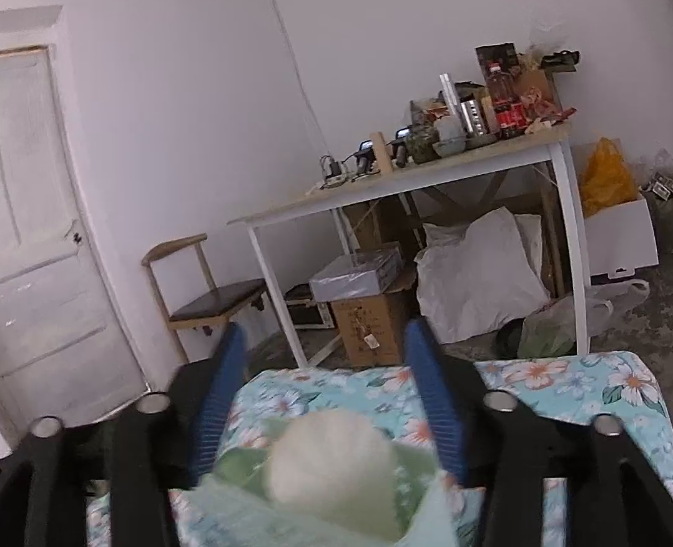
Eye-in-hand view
Checking: how far is the surface at (123,236) from my camera right now (cm)?
Answer:
Around 154.8 cm
The surface at (45,444) or the surface at (396,377), farther from camera?
Answer:
The surface at (396,377)
How far is the surface at (331,89) from me, looking through this camera (cm)?
Answer:
Around 240.5 cm
Work out how far the surface at (190,539) is from the camera's viewpoint. (Unit: cm)
Answer:
Around 27.0 cm
